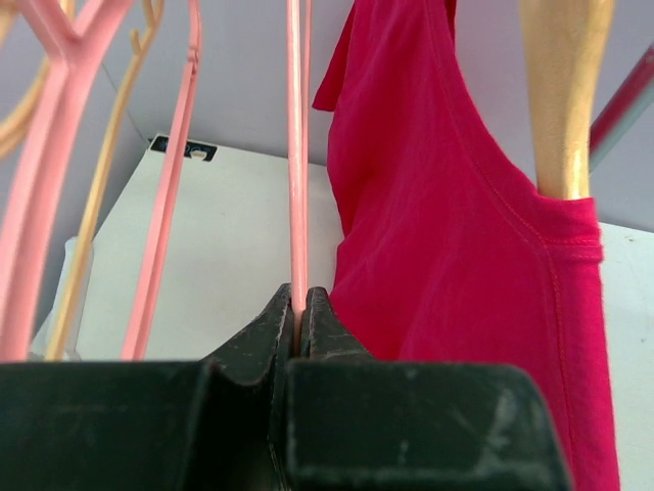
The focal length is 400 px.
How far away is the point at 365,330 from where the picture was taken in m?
0.415

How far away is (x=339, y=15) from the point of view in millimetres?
443

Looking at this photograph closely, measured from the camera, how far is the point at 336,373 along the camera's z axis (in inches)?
1.36

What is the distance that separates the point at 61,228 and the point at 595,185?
756 millimetres

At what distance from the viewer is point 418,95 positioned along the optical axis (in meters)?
0.293

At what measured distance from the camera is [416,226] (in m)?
0.303

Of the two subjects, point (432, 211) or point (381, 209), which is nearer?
point (432, 211)

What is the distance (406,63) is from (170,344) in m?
0.425

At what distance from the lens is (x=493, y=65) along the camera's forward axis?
0.456m

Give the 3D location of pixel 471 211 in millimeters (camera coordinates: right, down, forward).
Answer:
(86, -21, 225)

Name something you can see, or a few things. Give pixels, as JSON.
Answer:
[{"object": "wooden hanger", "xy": [559, 92]}, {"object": "light-pink hanger", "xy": [298, 154]}]

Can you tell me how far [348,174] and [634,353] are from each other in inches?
16.94

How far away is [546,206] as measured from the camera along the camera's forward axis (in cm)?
16.8

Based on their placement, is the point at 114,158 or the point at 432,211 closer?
the point at 432,211

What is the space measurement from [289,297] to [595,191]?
0.605 metres

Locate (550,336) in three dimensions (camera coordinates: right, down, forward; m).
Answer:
(0.103, 0.039, 0.178)

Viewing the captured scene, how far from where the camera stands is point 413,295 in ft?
1.043

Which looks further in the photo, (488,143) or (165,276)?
(165,276)
